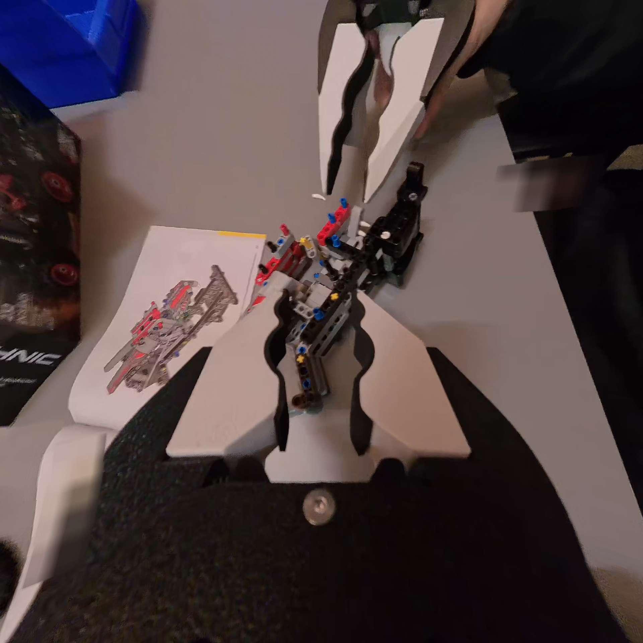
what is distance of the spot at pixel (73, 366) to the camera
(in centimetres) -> 24.6 centimetres.
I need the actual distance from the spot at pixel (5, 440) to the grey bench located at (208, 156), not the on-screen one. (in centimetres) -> 32.7 centimetres.
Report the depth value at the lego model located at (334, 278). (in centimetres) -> 20.7 centimetres.
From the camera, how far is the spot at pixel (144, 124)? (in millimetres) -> 322 millimetres.
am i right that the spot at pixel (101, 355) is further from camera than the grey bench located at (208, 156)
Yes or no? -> No.
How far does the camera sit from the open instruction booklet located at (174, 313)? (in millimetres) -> 247 millimetres.
